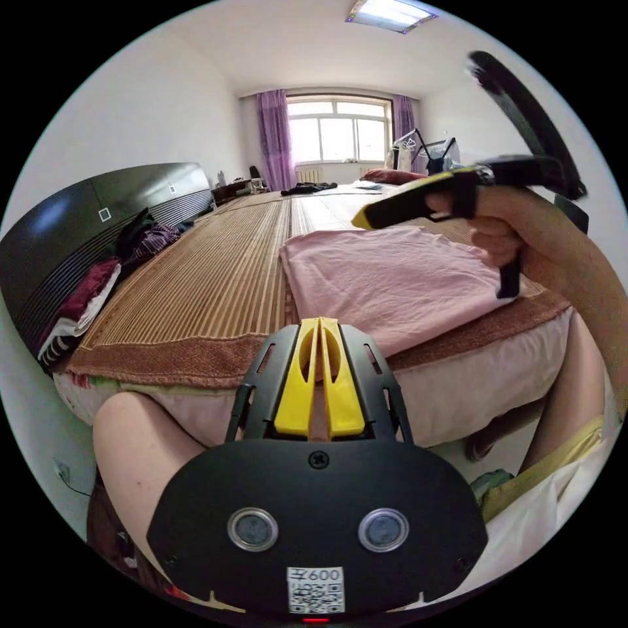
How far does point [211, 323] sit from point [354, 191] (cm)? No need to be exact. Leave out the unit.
151
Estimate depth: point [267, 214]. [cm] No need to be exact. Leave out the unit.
88
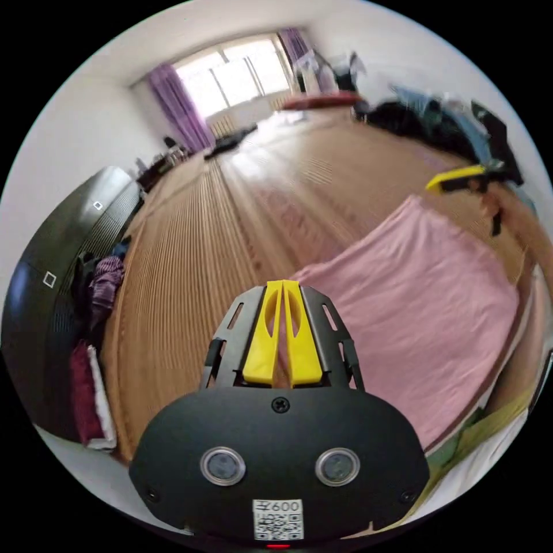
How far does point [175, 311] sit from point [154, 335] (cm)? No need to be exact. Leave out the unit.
10
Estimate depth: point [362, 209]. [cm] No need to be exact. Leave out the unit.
36
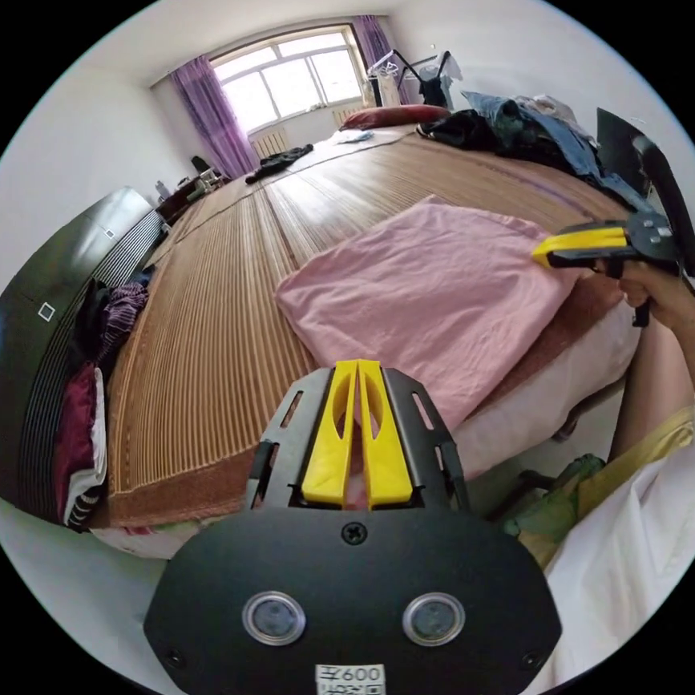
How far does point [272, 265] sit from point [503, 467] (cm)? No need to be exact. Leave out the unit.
121
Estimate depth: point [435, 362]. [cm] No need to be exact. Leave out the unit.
29
